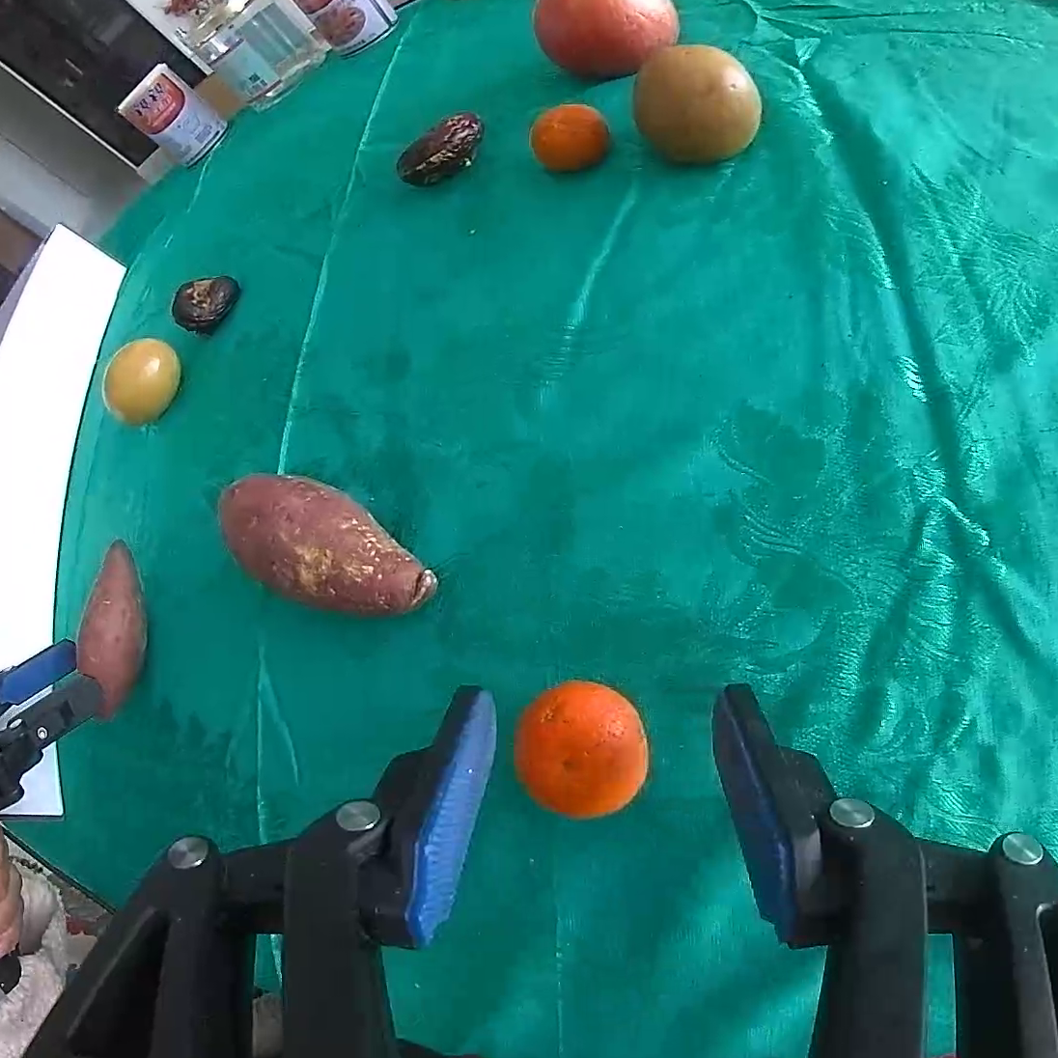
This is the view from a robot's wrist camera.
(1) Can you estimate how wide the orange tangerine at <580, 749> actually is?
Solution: Approximately 2.6 centimeters
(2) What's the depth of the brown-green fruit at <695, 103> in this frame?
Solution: Approximately 16.2 centimeters
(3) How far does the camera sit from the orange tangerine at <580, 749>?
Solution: Approximately 10.4 centimeters
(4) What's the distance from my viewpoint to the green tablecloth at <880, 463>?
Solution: Approximately 14.5 centimeters
